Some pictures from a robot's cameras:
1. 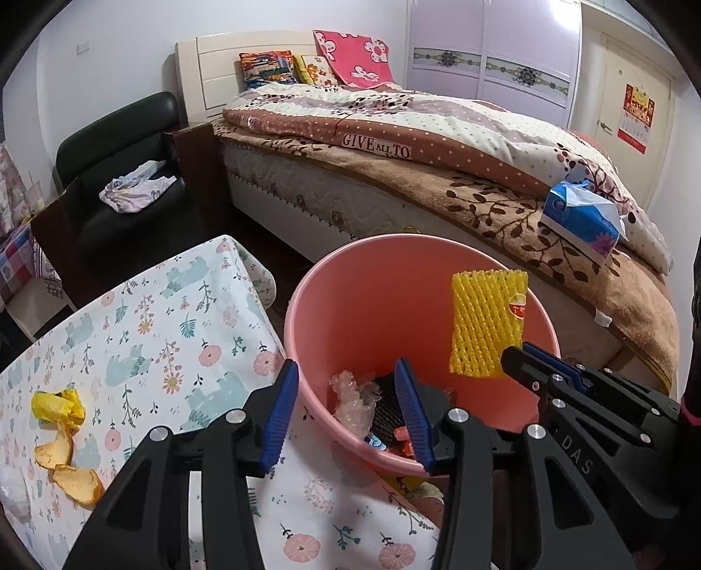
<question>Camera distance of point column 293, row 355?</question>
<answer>16.7cm</answer>
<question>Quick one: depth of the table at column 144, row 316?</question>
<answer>23.2cm</answer>
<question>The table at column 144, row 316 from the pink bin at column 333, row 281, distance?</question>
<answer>21.0cm</answer>
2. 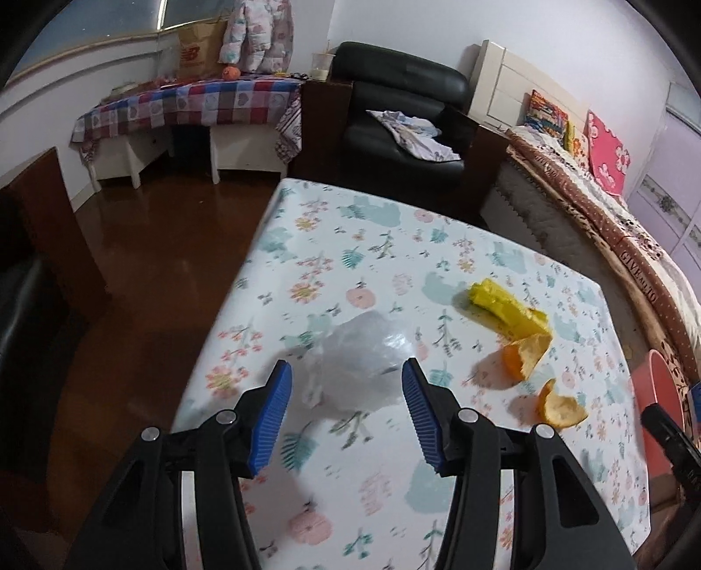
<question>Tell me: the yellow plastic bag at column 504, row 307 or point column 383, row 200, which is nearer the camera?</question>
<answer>the yellow plastic bag at column 504, row 307</answer>
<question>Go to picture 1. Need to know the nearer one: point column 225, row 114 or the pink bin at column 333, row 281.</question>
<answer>the pink bin at column 333, row 281</answer>
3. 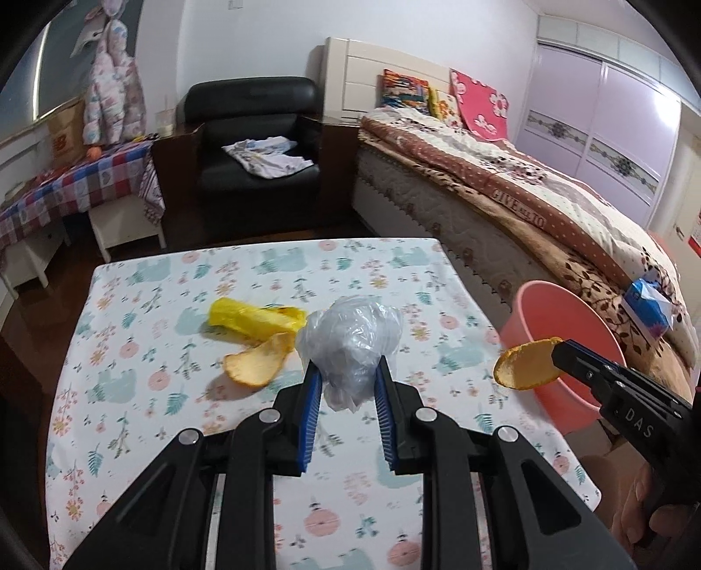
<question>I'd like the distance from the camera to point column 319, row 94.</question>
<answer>135.1cm</answer>
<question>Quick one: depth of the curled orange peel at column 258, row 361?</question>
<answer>22.0cm</answer>
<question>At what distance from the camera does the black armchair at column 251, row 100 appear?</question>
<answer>115.3cm</answer>
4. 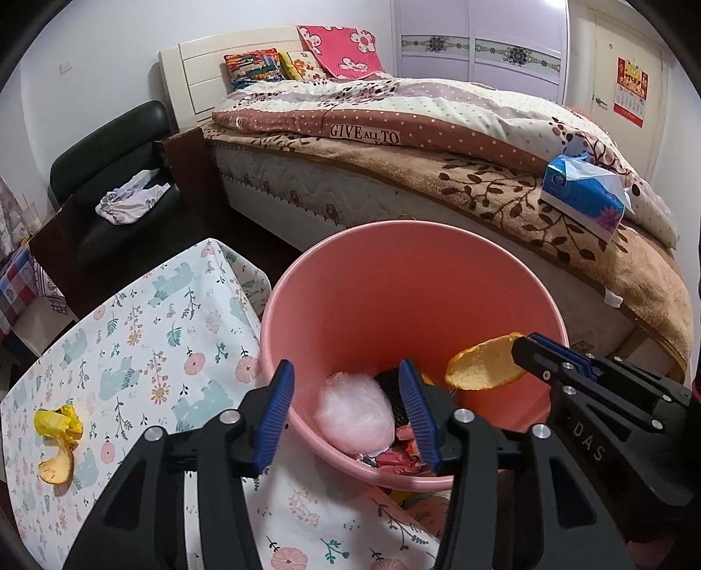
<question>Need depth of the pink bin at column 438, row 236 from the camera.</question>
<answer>24.3cm</answer>
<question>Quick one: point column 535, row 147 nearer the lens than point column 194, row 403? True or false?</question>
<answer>false</answer>
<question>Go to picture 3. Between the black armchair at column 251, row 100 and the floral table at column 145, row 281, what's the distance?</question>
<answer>143.4cm</answer>
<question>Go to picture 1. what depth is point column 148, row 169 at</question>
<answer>93.1cm</answer>
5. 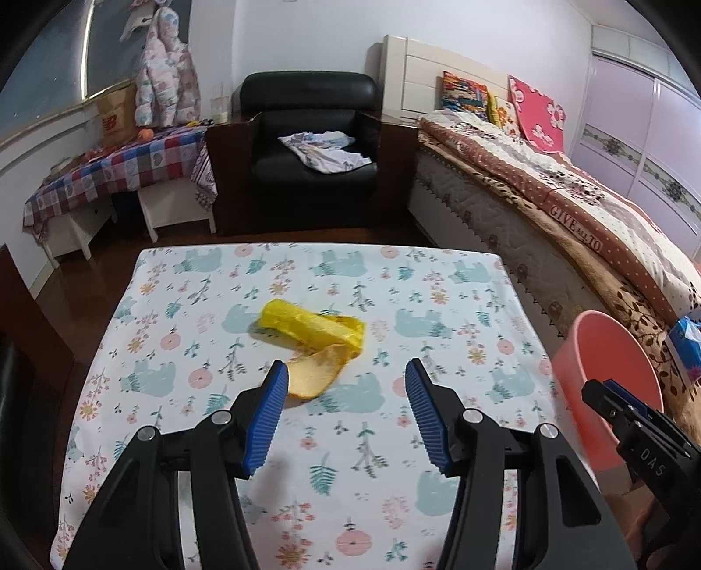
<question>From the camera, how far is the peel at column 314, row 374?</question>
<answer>21.5cm</answer>
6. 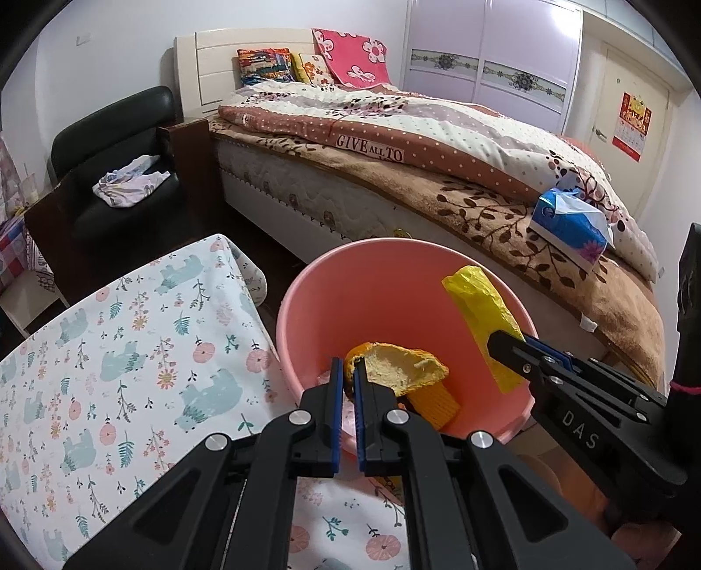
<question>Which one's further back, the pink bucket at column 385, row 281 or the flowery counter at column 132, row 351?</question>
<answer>the pink bucket</answer>
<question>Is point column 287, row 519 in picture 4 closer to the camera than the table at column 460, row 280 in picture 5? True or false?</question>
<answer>true</answer>
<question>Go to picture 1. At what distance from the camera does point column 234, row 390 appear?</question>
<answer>18.7cm</answer>
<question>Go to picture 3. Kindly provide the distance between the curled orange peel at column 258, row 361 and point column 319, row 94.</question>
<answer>175.7cm</answer>
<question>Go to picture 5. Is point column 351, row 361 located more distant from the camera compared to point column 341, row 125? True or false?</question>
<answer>false</answer>
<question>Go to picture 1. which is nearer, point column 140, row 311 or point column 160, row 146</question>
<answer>point column 140, row 311</answer>
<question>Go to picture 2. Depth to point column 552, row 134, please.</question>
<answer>113.4cm</answer>
